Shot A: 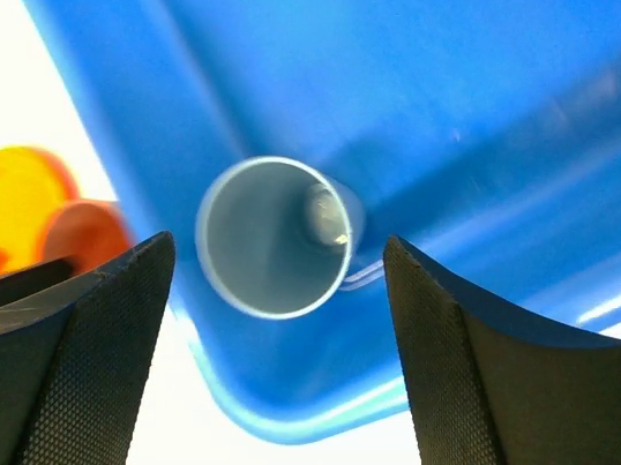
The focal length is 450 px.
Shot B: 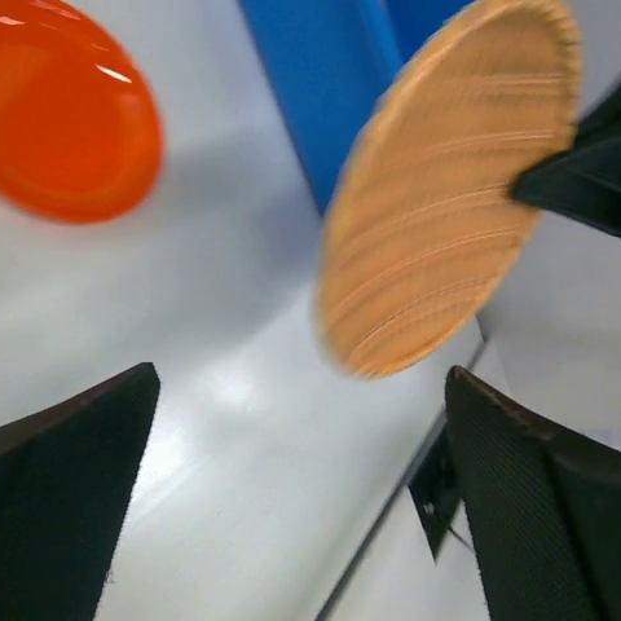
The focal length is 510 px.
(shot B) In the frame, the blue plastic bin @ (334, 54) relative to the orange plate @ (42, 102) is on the right.
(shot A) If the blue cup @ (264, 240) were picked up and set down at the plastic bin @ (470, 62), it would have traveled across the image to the right.
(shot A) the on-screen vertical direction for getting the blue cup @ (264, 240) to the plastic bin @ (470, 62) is up
